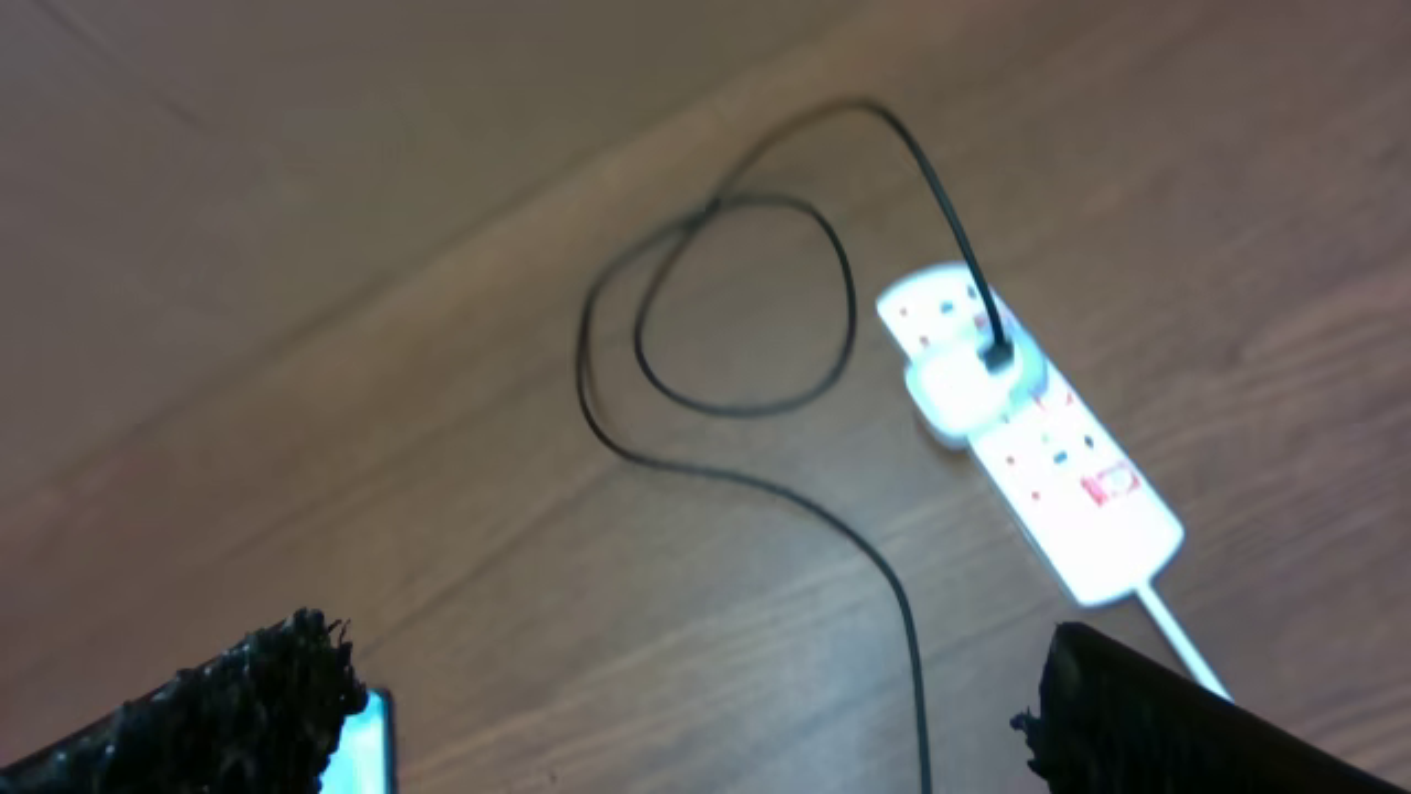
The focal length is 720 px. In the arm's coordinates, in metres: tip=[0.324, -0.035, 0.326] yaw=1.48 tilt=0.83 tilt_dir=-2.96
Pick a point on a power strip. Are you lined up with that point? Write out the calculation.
Power strip: pixel (1094, 517)
Spot straight below the gripper: (870, 667)
Error right in the picture ≈ 0.120 m
Error up in the picture ≈ 0.072 m
Picture right, in the arm's axes = (cos(yaw), sin(yaw)) = (cos(1.48), sin(1.48)) = (0.091, 0.996)
Picture up, in the arm's axes = (-sin(yaw), cos(yaw)) = (-0.996, 0.091)
Move = error right × picture right + error up × picture up = 0.120 × (0.091, 0.996) + 0.072 × (-0.996, 0.091) = (-0.061, 0.126) m
Target = tip + move = (0.324, -0.035) + (-0.061, 0.126) = (0.263, 0.091) m
Length of the move = √((-0.061)² + 0.126²) = 0.140 m
Lined up (within 0.02 m)? 0.140 ≥ 0.02, so no
